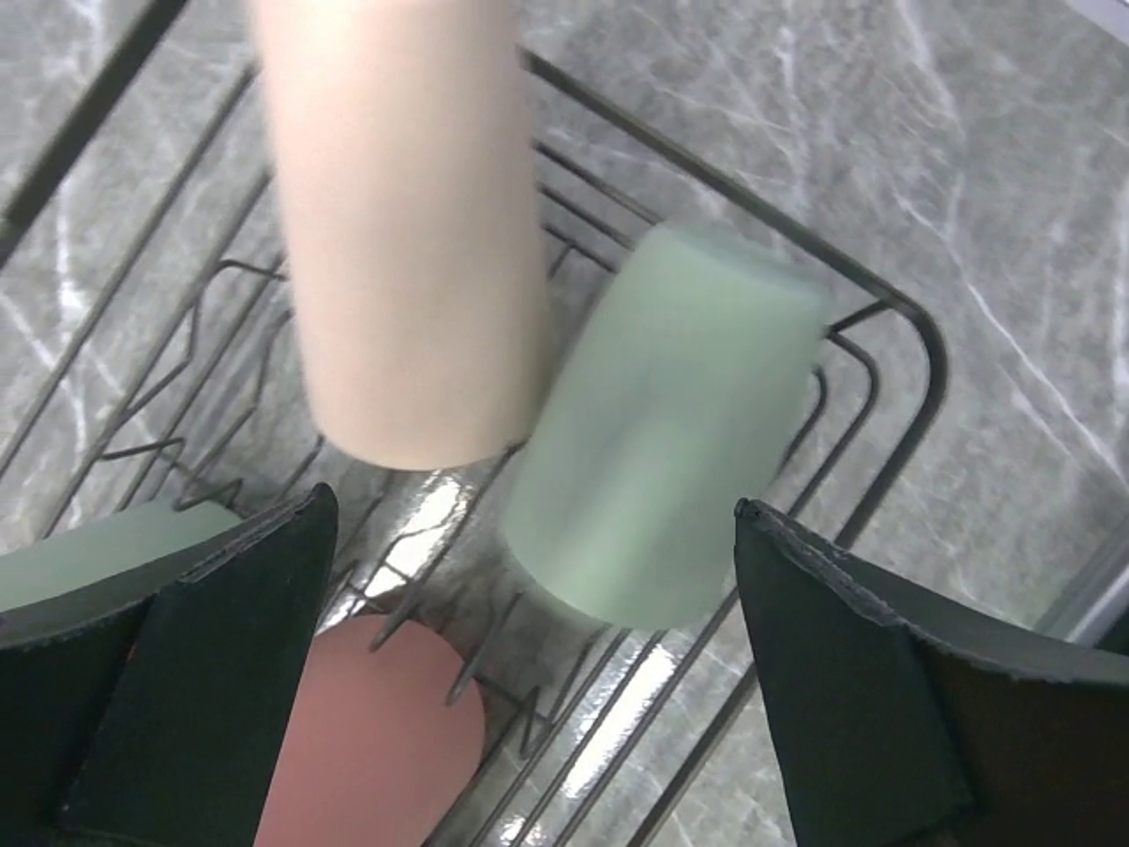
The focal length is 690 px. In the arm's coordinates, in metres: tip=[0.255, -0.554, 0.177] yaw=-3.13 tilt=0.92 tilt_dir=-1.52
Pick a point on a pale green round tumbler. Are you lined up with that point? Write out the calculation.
Pale green round tumbler: at (672, 413)
Where the gripper would land if lowered vertically: (552, 496)
Offset right in the picture: about 0.032 m
Offset up in the picture: about 0.024 m
Picture right, in the arm's axes = (cos(yaw), sin(yaw)) = (cos(-3.13), sin(-3.13)) = (-1.000, -0.012)
Picture up, in the arm's axes = (-sin(yaw), cos(yaw)) = (0.012, -1.000)
Move = offset right * picture right + offset up * picture up = 0.032 * (-1.000, -0.012) + 0.024 * (0.012, -1.000) = (-0.032, -0.024) m
Goal = tip + move = (0.255, -0.554) + (-0.032, -0.024) = (0.223, -0.578) m
Distance to move = sqrt((-0.032)^2 + (-0.024)^2) = 0.040 m
Lined up (within 0.02 m)? 0.040 >= 0.02, so no
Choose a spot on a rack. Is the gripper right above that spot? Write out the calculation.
Rack: at (205, 422)
Where the gripper would land if lowered vertically: (552, 496)
Offset right in the picture: about -0.171 m
Offset up in the picture: about 0.025 m
Picture right, in the arm's axes = (cos(yaw), sin(yaw)) = (cos(-3.13), sin(-3.13)) = (-1.000, -0.012)
Picture up, in the arm's axes = (-sin(yaw), cos(yaw)) = (0.012, -1.000)
Move = offset right * picture right + offset up * picture up = -0.171 * (-1.000, -0.012) + 0.025 * (0.012, -1.000) = (0.171, -0.023) m
Goal = tip + move = (0.255, -0.554) + (0.171, -0.023) = (0.426, -0.577) m
Distance to move = sqrt(0.171^2 + (-0.023)^2) = 0.173 m
Lined up (within 0.02 m)? 0.173 >= 0.02, so no
